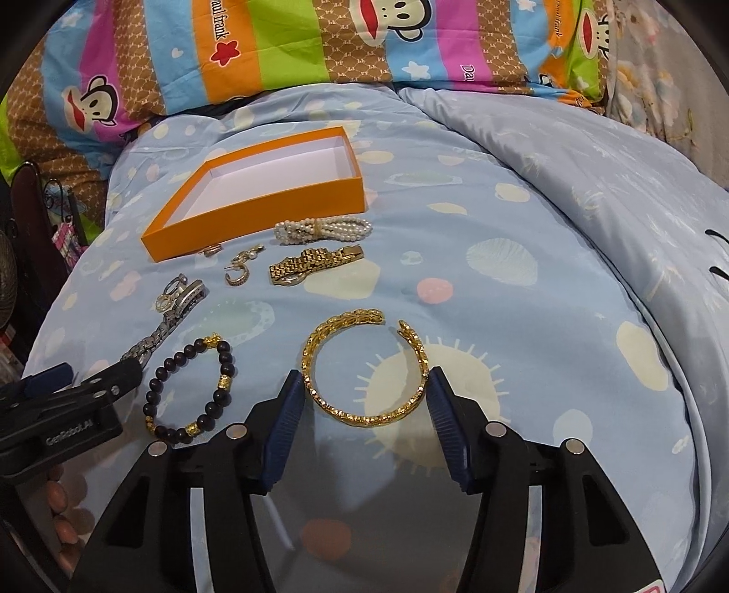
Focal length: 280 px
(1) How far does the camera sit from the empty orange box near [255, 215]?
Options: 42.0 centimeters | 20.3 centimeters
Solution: 20.3 centimeters
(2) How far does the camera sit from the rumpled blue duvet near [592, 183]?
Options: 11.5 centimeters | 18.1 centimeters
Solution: 18.1 centimeters
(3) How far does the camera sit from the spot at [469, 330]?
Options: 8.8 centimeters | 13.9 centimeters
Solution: 13.9 centimeters
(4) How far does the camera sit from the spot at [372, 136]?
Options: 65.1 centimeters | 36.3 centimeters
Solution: 36.3 centimeters
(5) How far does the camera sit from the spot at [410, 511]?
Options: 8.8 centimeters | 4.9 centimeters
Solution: 8.8 centimeters
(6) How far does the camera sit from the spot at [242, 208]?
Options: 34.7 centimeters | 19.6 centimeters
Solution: 19.6 centimeters
